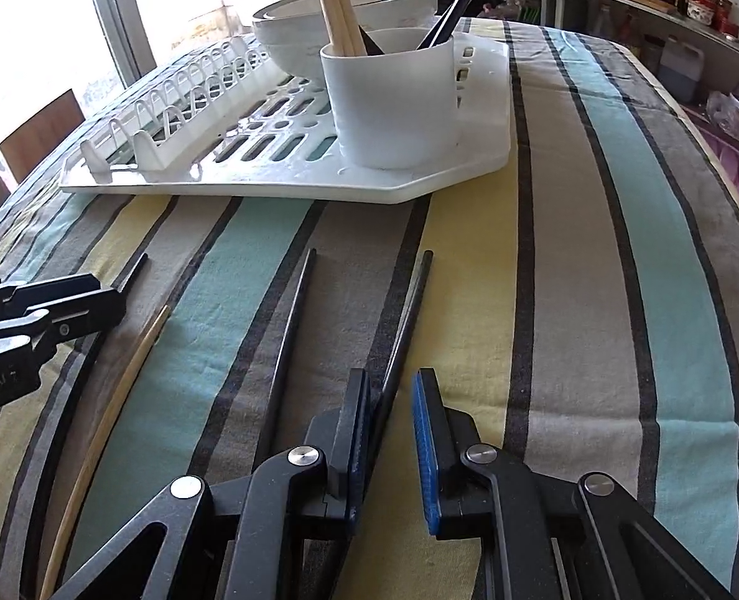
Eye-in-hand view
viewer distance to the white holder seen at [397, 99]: 16 centimetres
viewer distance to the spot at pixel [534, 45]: 34 centimetres
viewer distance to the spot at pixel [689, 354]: 12 centimetres
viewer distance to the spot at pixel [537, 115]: 23 centimetres
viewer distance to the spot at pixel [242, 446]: 12 centimetres
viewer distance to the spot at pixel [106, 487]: 11 centimetres
